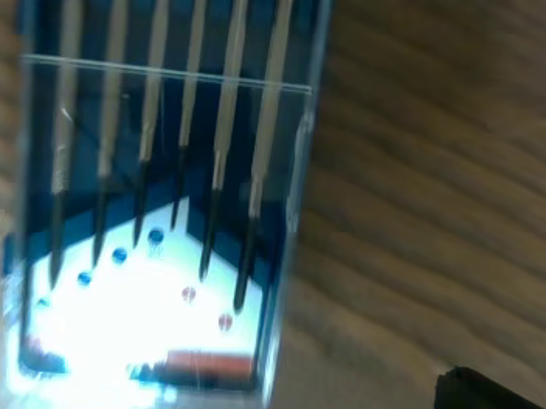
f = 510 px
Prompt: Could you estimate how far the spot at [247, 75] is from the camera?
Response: 13 cm

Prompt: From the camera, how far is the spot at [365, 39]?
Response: 14 cm

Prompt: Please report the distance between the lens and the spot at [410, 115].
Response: 14 cm

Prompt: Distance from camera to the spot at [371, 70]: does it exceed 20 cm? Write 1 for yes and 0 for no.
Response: 0

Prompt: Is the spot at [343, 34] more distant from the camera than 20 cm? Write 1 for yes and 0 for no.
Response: 0

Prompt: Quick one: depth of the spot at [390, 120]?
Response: 14 cm

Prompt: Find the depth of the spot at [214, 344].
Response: 14 cm

